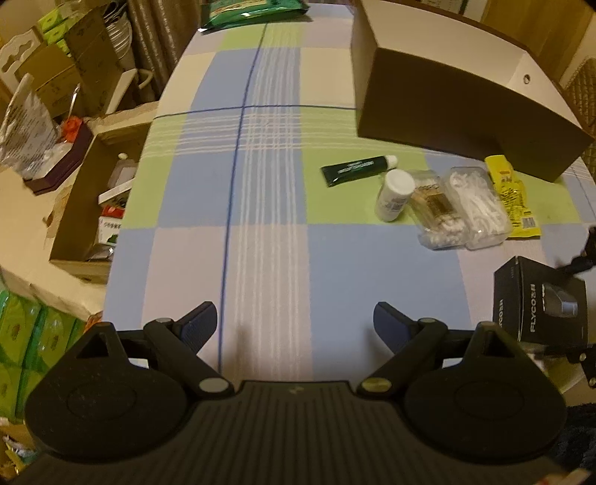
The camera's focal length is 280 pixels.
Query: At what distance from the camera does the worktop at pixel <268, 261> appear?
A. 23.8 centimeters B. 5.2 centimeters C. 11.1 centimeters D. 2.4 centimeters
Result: A.
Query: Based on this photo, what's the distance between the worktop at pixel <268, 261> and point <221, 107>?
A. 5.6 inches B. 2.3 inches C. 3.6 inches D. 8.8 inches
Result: D.
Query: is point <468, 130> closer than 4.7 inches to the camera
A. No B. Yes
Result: A.
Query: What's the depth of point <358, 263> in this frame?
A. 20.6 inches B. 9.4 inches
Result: B.
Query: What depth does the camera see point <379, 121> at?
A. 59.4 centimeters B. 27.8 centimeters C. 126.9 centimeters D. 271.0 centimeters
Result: B.
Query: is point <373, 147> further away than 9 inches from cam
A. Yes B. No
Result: A.
